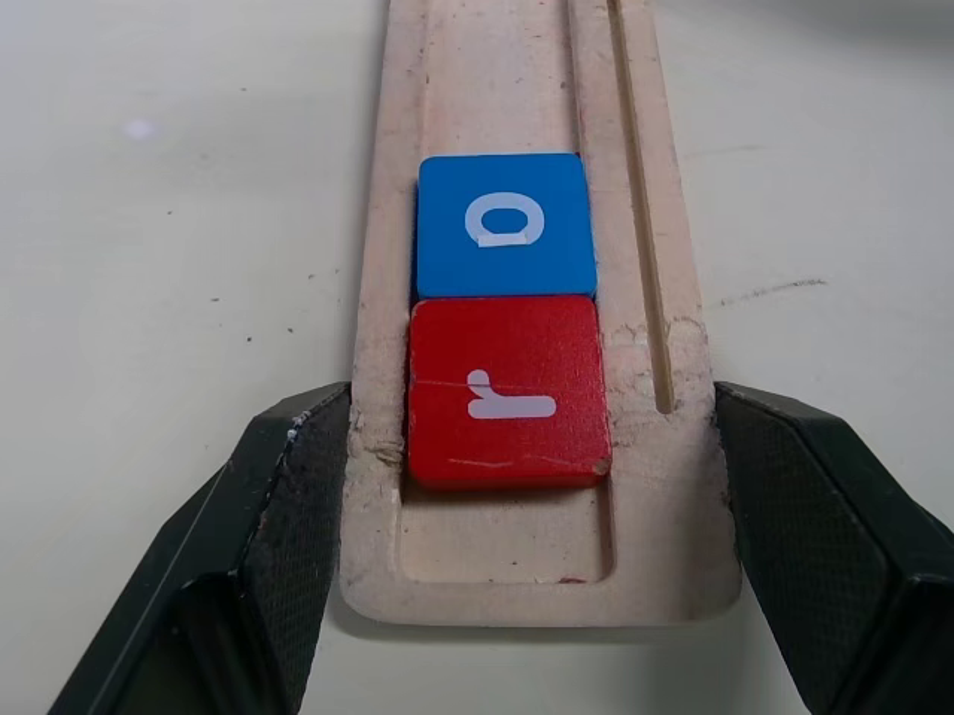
**What's the grasp width for the blue block at column 501, row 219? Answer in a sentence.**
I'd put it at 30 millimeters.

**Compare the depth of the long pale wooden tray at column 492, row 75 and the blue block at column 501, row 219; which is closer to the camera? Tell me briefly.**
The blue block, by the look of it.

